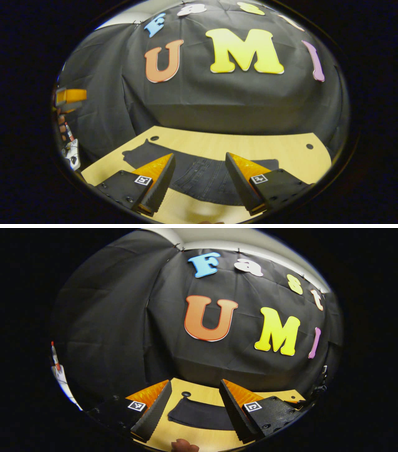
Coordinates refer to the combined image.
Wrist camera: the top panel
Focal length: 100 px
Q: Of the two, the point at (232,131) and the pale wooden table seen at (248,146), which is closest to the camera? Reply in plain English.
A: Between the point at (232,131) and the pale wooden table seen at (248,146), the lens is nearest to the pale wooden table seen at (248,146).
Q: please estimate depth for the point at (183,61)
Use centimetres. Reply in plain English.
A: Looking through the camera, the point at (183,61) is about 45.8 centimetres away.
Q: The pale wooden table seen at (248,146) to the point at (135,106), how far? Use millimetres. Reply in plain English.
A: The pale wooden table seen at (248,146) and the point at (135,106) are 800 millimetres apart.
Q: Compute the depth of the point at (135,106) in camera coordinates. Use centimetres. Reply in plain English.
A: The z-distance from the camera to the point at (135,106) is 65.9 centimetres.
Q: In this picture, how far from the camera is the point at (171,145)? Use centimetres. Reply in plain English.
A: The camera is separated from the point at (171,145) by 47.7 centimetres.
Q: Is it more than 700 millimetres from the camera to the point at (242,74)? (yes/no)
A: No.
